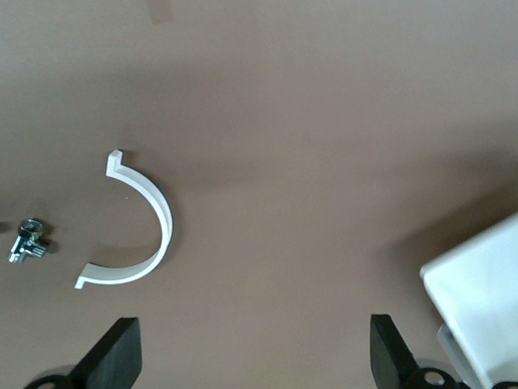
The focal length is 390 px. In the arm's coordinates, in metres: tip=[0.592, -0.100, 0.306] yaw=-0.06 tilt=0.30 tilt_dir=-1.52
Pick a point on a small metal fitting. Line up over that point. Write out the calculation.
Small metal fitting: at (30, 241)
Spot straight below the gripper: (262, 129)
Error right in the picture ≈ -0.292 m
Error up in the picture ≈ -0.127 m
Picture right, in the arm's axes = (cos(yaw), sin(yaw)) = (cos(-0.06), sin(-0.06)) = (0.998, -0.060)
Picture up, in the arm's axes = (-sin(yaw), cos(yaw)) = (0.060, 0.998)
Move = error right × picture right + error up × picture up = -0.292 × (0.998, -0.060) + (-0.127) × (0.060, 0.998) = (-0.299, -0.109) m
Target = tip + move = (0.592, -0.100) + (-0.299, -0.109) = (0.293, -0.209) m
Length of the move = √((-0.299)² + (-0.109)²) = 0.318 m
Lined up to begin with (within 0.02 m)? 0.318 ≥ 0.02, so no
